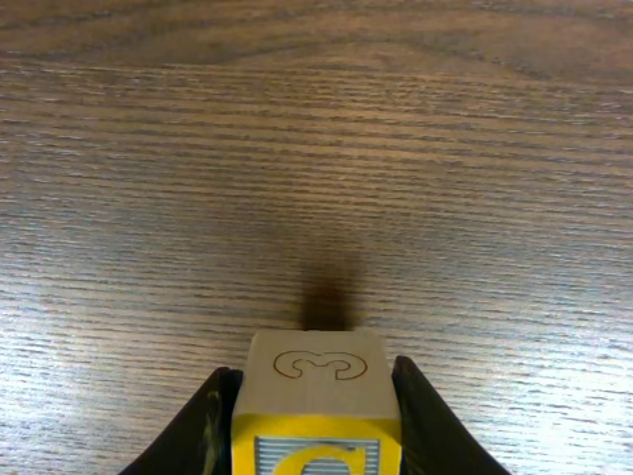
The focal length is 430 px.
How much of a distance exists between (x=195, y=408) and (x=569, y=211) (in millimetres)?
94

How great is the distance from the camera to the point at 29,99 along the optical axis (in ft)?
0.34

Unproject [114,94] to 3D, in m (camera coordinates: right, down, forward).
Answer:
(-0.049, -0.034, 0.101)

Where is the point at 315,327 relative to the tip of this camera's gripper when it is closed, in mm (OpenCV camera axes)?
(4, -10, 18)

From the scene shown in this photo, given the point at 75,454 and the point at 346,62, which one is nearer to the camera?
the point at 346,62

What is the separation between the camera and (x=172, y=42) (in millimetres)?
98

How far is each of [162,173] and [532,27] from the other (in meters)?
0.09

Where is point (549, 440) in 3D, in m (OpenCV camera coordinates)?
(0.063, 0.055, 0.118)

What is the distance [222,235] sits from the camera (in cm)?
10.8

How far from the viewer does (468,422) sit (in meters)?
0.12

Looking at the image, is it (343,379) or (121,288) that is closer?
(343,379)

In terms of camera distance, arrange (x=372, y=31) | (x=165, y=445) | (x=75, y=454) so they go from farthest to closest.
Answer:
(x=75, y=454) → (x=372, y=31) → (x=165, y=445)

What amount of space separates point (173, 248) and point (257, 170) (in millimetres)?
30

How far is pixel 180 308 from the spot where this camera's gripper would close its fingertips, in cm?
4.0

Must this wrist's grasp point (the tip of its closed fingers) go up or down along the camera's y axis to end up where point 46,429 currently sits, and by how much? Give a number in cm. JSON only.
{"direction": "down", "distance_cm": 2.3}

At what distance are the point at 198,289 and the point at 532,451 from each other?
101 millimetres

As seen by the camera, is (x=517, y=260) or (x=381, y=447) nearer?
(x=381, y=447)

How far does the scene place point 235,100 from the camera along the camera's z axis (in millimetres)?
101

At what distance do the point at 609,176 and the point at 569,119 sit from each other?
0.02 m

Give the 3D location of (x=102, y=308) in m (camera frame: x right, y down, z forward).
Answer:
(-0.058, 0.019, 0.114)

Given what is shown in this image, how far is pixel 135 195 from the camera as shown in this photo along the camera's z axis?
0.11 meters

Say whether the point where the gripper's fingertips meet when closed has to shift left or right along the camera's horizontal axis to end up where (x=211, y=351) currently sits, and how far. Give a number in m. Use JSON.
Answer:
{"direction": "left", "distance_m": 0.024}

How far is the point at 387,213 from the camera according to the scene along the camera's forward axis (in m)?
0.10

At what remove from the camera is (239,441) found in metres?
0.07

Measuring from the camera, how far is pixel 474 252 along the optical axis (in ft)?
0.35

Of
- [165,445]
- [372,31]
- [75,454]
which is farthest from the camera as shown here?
[75,454]

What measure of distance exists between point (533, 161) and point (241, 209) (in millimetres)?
70
